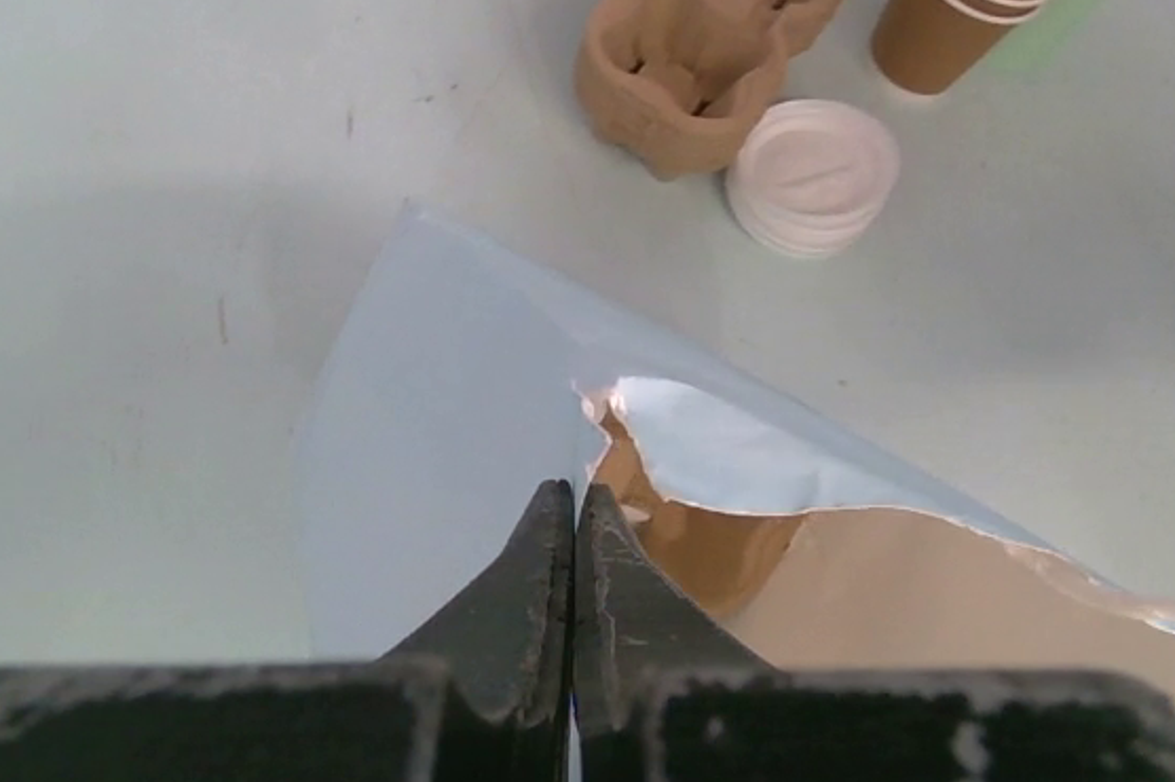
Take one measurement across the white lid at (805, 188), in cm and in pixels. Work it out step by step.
Actual span ~ 9.9 cm
Edge pixels: (773, 247), (850, 108)
Span in the image = sqrt((850 - 773)**2 + (247 - 108)**2) = 159 px
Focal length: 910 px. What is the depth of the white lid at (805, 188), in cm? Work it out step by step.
Depth = focal length * actual span / span in the image = 910 * 9.9 / 159 = 56.7 cm
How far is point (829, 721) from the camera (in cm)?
3.2
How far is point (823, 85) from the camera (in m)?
0.610
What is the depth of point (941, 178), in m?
0.602
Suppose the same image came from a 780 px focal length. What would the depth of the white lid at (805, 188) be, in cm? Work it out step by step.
Depth = focal length * actual span / span in the image = 780 * 9.9 / 159 = 48.6 cm
